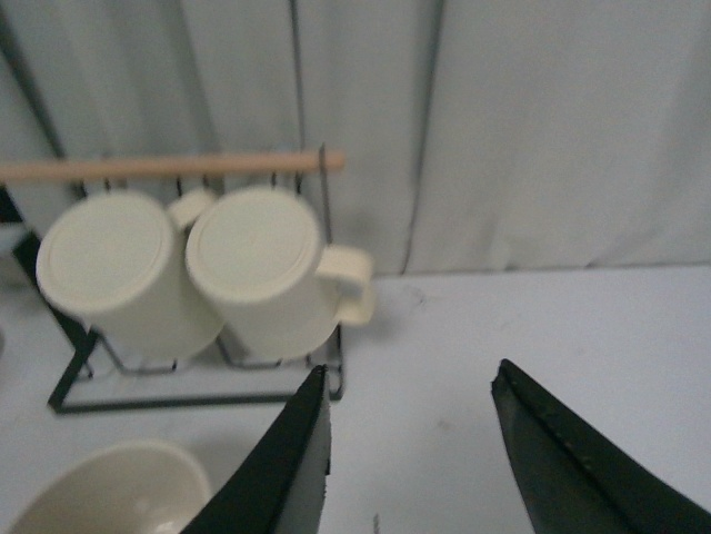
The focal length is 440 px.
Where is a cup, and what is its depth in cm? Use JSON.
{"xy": [282, 286], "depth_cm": 24.2}
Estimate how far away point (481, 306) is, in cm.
45.2
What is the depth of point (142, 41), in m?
0.293
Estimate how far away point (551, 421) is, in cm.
7.7
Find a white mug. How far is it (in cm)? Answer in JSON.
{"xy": [137, 486], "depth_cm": 26.5}
